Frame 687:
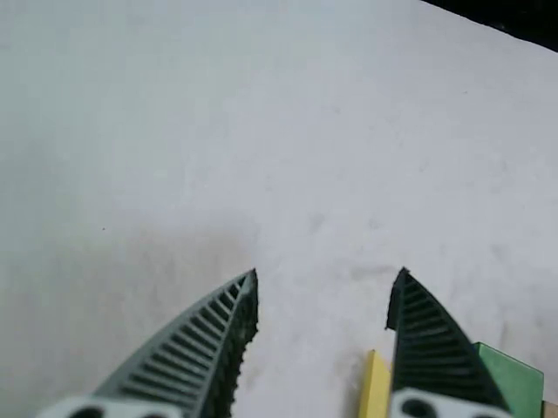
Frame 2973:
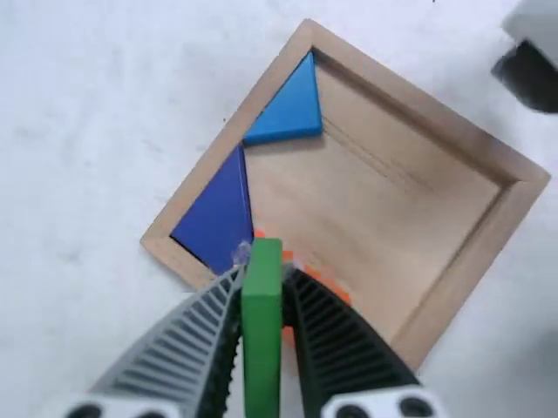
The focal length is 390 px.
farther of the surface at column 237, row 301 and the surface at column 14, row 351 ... the surface at column 14, row 351
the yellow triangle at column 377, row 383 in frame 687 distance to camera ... 6.6 in
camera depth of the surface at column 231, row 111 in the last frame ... 7.4 in
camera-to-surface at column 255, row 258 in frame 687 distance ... 7.7 in
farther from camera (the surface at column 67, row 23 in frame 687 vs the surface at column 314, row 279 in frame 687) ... the surface at column 67, row 23 in frame 687
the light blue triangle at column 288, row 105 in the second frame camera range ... 6.9 in
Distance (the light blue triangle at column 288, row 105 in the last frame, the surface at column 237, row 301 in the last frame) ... 3.8 in
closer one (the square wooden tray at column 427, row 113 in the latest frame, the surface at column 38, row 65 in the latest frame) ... the square wooden tray at column 427, row 113 in the latest frame
